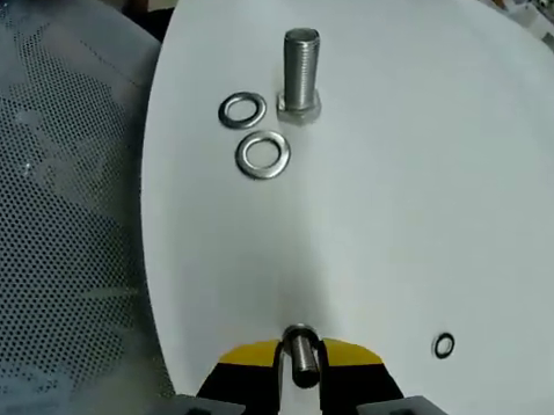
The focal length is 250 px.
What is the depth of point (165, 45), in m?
0.19
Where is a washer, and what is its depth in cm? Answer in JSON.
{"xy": [254, 172], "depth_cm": 15.4}
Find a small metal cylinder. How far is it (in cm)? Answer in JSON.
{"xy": [300, 41], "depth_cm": 9.8}
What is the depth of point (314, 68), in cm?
11.9
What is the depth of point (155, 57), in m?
0.20
